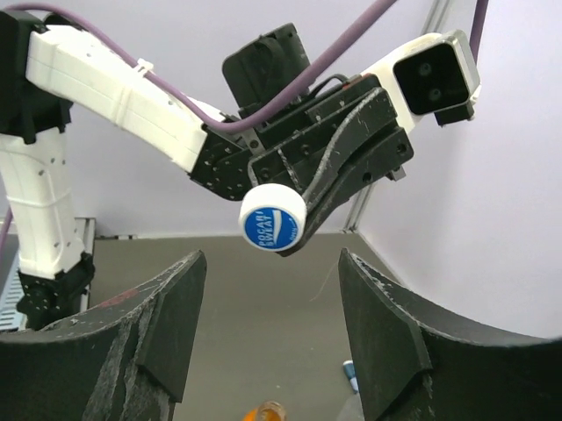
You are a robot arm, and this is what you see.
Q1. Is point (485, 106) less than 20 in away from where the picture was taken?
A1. nope

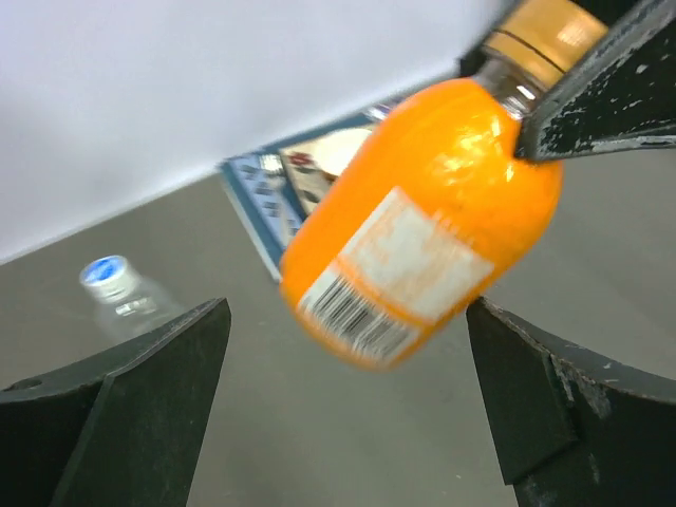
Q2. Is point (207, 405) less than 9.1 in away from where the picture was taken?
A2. yep

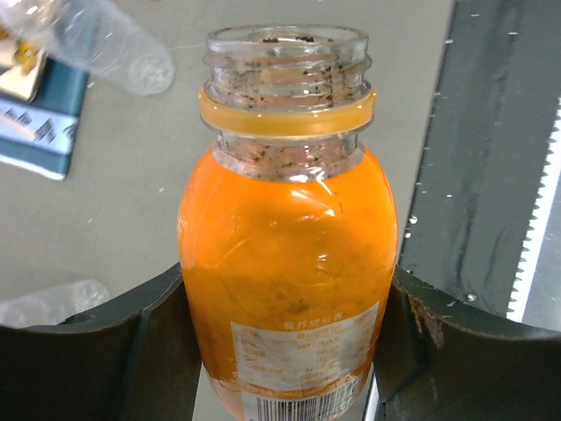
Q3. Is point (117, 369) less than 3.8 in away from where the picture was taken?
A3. yep

